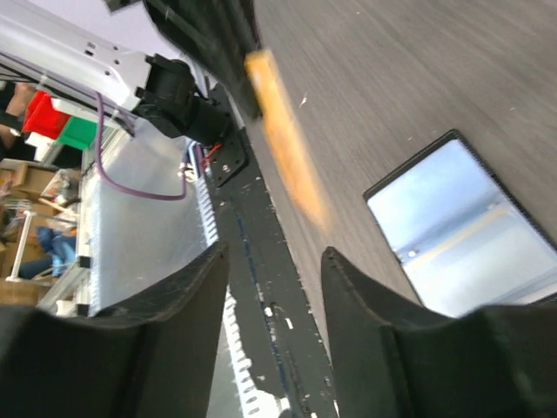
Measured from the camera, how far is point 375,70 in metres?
0.382

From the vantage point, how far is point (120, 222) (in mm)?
718

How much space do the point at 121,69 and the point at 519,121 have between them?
414 mm

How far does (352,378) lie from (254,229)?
1.179 feet

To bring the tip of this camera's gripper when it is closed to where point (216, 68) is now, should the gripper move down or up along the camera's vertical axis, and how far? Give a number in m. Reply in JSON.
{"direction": "up", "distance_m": 0.088}

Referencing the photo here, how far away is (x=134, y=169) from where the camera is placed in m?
0.746

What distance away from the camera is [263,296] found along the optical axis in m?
0.401

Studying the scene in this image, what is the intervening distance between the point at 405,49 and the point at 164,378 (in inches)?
15.46

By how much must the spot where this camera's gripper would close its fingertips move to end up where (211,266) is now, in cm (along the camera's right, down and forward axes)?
(-2.0, 0.1, -3.7)

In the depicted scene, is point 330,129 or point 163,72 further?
point 163,72

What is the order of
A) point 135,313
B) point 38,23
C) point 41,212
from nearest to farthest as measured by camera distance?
point 135,313
point 38,23
point 41,212

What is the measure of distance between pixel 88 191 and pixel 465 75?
918 millimetres

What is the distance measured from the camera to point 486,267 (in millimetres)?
253

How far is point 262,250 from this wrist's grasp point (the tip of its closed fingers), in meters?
0.276

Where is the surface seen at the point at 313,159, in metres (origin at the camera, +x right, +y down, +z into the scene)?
(0.040, -0.058, 0.408)

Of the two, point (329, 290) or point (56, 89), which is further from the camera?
point (56, 89)

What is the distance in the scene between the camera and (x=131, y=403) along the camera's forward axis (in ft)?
0.201

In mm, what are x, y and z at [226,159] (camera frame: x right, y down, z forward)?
(-80, -73, 512)

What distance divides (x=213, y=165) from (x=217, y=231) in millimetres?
110

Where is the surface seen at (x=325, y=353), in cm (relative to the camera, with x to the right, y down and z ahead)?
(4.4, 14.0, 32.9)

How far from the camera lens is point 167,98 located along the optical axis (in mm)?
436

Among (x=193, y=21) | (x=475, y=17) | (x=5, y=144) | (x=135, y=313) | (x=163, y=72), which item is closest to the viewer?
(x=135, y=313)

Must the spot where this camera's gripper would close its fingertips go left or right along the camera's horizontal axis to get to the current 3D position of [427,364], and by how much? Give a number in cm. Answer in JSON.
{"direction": "right", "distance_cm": 2.5}

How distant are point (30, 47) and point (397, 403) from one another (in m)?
0.463

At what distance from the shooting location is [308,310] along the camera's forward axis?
13.98 inches

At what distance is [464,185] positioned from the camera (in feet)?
0.915
